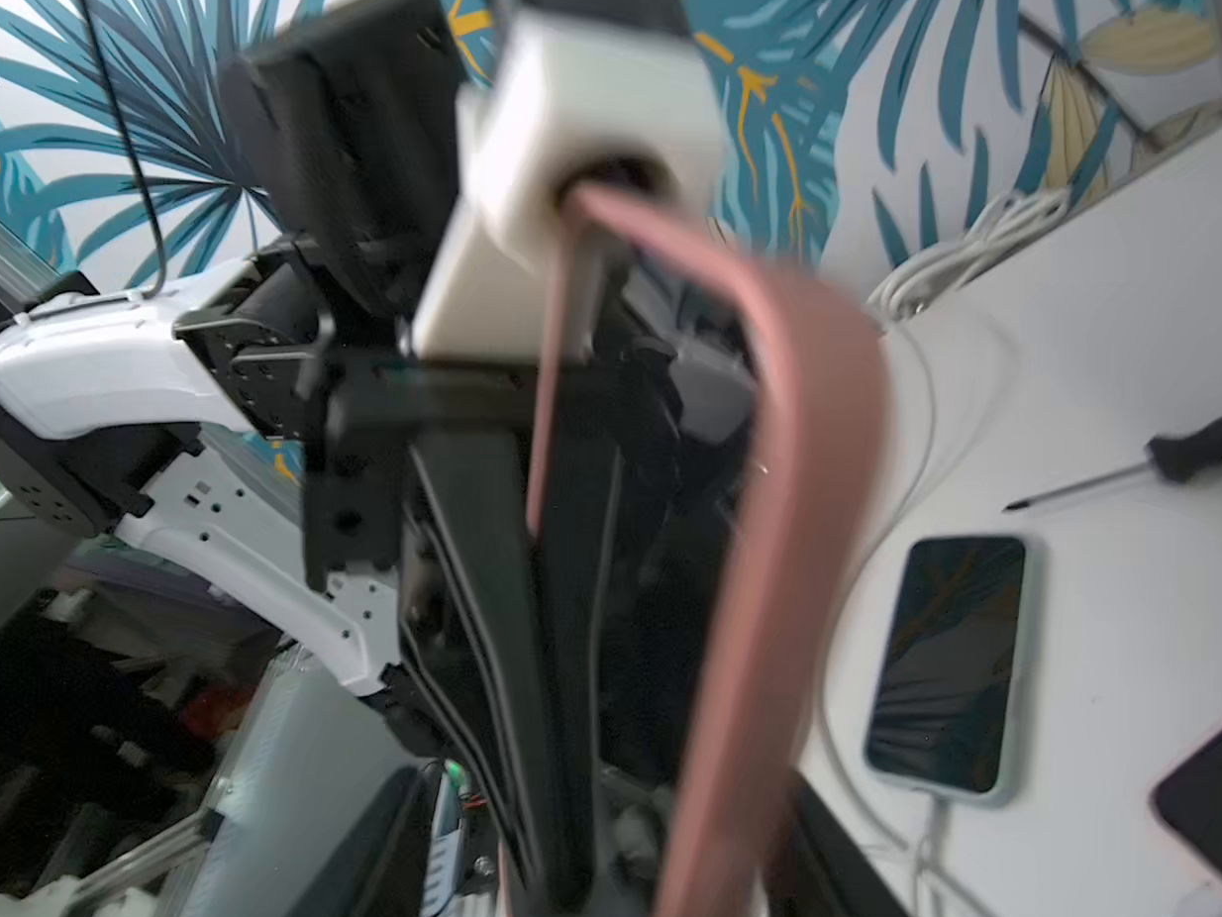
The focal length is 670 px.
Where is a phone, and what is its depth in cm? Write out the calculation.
Position in the image: (940, 738)
Edge pixels: (936, 790), (957, 537)
Size in the image = √((957 - 936)² + (790 - 537)²) = 254 px
Physical size ≈ 14.4 cm
Depth = focal length × physical size / size in the image = 670 × 14.4 / 254 = 38.0 cm
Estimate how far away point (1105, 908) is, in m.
0.281
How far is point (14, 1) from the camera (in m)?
0.566
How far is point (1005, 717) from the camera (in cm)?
34.0
